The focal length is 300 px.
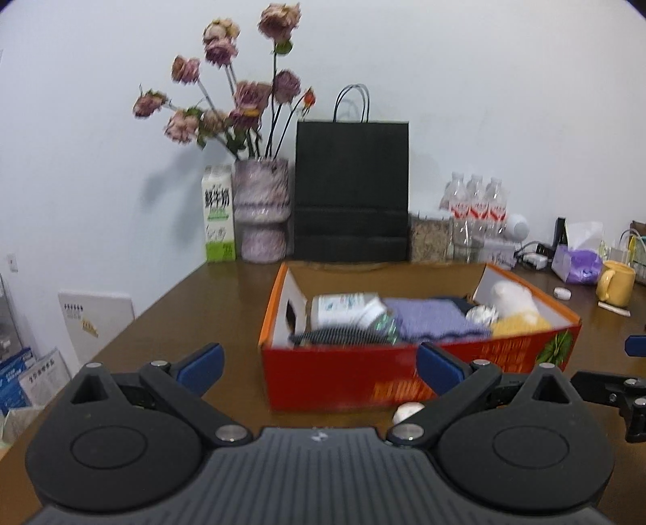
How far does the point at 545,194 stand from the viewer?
0.713m

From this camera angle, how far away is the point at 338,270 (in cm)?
43.4

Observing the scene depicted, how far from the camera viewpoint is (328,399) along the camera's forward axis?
0.760 feet

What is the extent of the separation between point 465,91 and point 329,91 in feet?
1.222

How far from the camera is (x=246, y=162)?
2.022 ft

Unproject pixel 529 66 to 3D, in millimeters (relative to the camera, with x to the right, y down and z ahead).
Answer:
(639, -623, 594)

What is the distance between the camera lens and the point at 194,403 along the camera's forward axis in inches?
2.72

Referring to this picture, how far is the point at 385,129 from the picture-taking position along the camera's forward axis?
1.956 feet

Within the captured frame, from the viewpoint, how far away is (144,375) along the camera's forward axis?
80mm

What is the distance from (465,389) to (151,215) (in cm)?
90.2

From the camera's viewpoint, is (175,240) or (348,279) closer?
(348,279)

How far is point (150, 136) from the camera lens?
70.7cm

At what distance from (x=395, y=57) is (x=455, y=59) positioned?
0.176 metres

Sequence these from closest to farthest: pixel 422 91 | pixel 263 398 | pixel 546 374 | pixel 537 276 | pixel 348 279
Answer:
pixel 546 374, pixel 263 398, pixel 348 279, pixel 537 276, pixel 422 91

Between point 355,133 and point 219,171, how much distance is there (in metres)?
0.328

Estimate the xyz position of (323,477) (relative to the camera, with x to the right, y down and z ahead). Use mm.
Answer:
(1, 38, 46)

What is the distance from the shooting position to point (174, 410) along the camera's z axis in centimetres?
6.6

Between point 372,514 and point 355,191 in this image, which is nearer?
point 372,514

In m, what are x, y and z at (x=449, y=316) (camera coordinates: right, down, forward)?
(0.147, 0.053, 0.321)

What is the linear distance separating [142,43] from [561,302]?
1279 mm

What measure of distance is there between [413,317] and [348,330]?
89 mm

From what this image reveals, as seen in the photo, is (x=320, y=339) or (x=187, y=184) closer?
(x=320, y=339)

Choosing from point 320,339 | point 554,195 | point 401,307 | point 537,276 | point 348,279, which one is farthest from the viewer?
point 554,195
